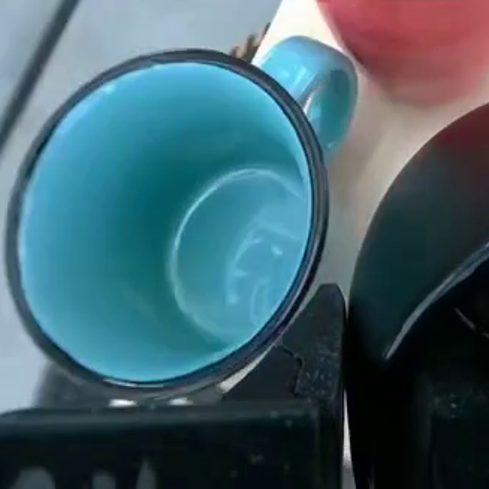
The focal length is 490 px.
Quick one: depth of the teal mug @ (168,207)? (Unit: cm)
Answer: Somewhere near 20.7 centimeters.
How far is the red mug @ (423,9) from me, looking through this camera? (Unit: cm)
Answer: I'd estimate 16.4 centimeters.
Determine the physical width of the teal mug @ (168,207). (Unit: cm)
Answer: Probably around 10.5 centimeters.
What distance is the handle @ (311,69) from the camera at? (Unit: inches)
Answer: It's roughly 7.7 inches from the lens.
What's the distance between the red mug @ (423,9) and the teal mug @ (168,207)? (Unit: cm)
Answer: Best guess: 12.7 centimeters.
